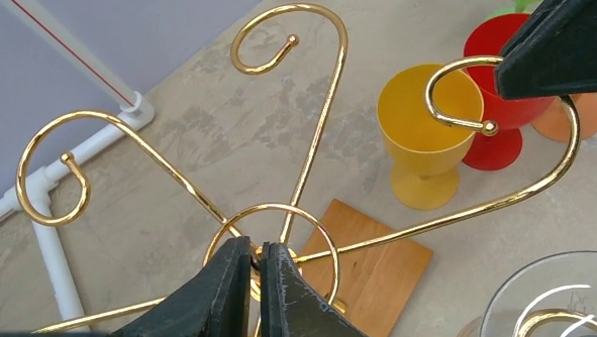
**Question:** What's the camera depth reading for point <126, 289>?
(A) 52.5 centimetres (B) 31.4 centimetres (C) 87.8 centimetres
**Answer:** A

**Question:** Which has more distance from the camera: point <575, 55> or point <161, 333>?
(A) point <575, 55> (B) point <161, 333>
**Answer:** A

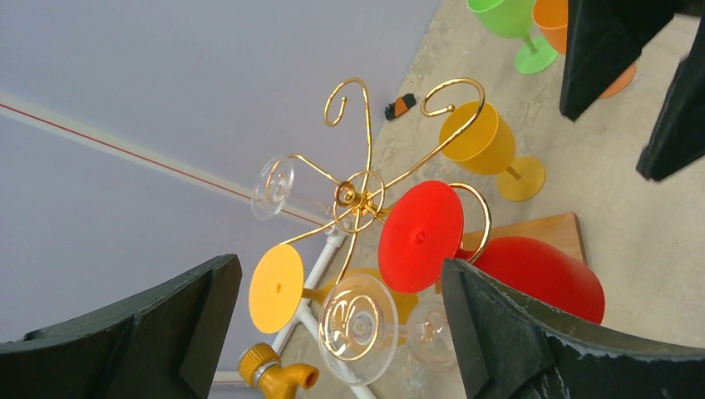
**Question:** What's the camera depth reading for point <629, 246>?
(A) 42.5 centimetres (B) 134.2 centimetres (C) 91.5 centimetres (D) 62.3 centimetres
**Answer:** A

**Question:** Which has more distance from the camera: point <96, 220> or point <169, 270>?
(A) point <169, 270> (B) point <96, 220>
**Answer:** A

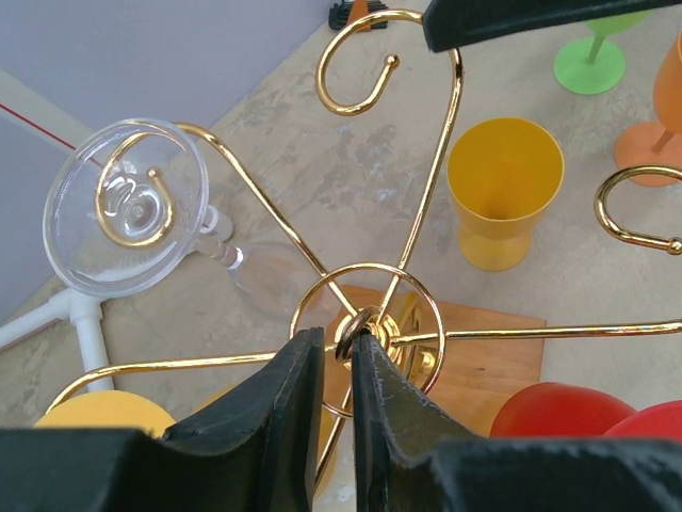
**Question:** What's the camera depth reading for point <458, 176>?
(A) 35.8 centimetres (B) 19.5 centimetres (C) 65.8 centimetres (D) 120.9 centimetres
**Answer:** A

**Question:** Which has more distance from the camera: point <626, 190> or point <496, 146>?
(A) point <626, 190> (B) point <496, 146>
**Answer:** A

